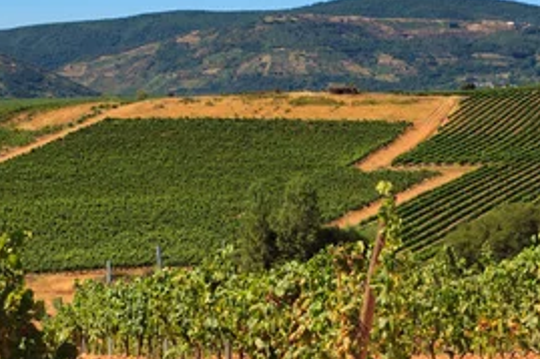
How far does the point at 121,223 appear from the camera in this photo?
61736 millimetres

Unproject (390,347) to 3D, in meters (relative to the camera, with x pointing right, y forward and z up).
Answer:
(1.45, 10.62, -2.03)

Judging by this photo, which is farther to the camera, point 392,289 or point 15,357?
point 392,289

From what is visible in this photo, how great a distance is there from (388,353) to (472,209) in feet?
165

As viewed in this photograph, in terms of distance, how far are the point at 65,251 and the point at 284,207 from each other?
47.7 ft

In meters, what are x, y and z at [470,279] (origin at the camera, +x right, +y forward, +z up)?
(4.13, 18.12, -2.07)

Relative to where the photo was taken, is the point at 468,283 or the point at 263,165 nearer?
the point at 468,283

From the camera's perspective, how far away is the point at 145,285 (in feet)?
62.5

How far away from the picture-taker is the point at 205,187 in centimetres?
7203

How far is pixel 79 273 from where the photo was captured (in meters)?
51.3

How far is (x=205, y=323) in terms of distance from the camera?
47.3ft

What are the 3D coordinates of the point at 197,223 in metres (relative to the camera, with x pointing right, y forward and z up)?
(-4.91, 61.17, -3.04)

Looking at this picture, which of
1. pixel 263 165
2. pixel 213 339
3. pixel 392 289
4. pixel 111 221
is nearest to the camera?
pixel 392 289

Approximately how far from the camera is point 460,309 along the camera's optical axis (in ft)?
50.8

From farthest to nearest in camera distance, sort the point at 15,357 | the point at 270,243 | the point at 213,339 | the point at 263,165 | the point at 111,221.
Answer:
the point at 263,165 → the point at 111,221 → the point at 270,243 → the point at 213,339 → the point at 15,357

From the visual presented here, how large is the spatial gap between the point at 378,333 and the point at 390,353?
34 centimetres

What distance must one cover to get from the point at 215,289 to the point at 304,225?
1339 inches

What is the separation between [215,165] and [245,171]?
12.2 feet

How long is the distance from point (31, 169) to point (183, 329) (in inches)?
2618

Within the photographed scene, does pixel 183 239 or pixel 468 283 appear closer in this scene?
pixel 468 283

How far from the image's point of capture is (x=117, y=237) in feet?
190

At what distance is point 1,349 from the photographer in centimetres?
814

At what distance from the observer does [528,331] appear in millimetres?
13193
